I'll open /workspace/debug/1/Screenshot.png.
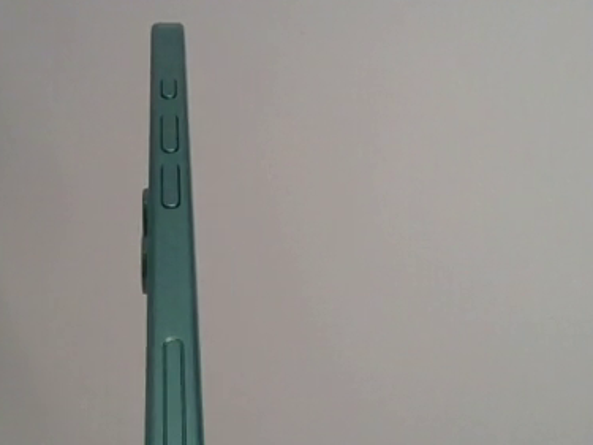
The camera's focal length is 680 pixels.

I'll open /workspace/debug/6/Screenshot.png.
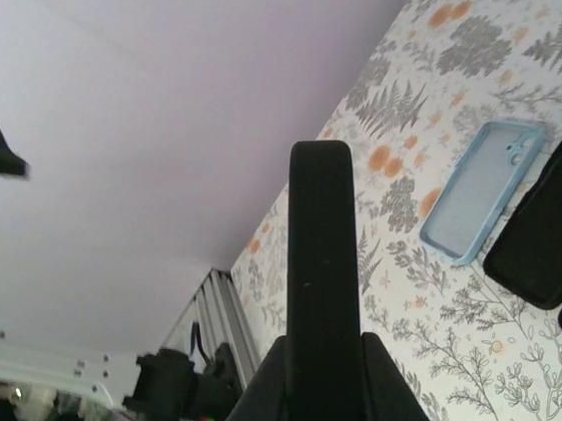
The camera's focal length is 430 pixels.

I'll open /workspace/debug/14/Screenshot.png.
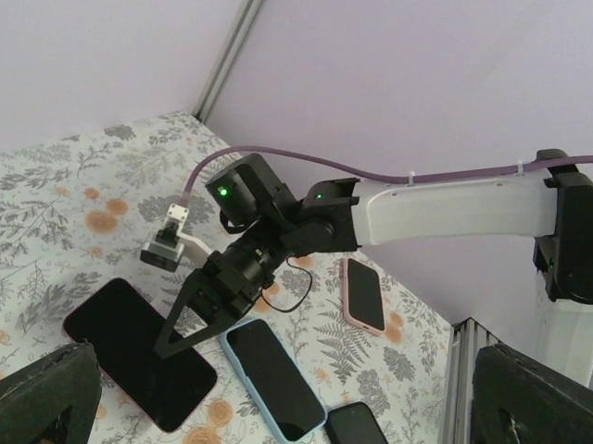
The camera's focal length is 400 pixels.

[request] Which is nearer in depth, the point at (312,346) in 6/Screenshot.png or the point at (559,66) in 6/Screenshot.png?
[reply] The point at (312,346) in 6/Screenshot.png.
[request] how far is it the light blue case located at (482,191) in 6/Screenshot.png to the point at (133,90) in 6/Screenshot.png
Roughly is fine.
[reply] 0.56m.
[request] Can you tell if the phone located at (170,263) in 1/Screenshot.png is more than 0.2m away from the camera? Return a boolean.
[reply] False
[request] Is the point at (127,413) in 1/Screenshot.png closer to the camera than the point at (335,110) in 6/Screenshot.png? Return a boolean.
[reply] True
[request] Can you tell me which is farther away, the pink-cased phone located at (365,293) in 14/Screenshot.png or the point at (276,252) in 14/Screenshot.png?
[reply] The pink-cased phone located at (365,293) in 14/Screenshot.png.
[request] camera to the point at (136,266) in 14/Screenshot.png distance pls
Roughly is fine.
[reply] 0.50m.
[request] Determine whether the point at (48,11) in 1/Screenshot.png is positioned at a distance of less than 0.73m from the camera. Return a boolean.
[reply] True
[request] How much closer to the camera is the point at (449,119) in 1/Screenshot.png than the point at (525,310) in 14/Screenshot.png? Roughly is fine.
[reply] 0.29m.
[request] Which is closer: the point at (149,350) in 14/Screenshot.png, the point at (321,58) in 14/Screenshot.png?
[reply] The point at (149,350) in 14/Screenshot.png.
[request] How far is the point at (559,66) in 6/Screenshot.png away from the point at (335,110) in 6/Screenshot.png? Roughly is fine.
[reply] 0.40m.
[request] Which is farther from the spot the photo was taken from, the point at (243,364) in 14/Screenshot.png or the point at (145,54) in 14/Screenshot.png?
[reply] The point at (145,54) in 14/Screenshot.png.
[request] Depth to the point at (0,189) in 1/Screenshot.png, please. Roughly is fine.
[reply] 0.54m.
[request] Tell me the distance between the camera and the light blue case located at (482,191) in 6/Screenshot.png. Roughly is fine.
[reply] 0.41m.
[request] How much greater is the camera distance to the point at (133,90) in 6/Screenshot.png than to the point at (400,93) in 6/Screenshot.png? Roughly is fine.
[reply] 0.11m.
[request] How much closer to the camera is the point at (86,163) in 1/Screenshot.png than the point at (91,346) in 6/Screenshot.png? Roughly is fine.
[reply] 0.37m.
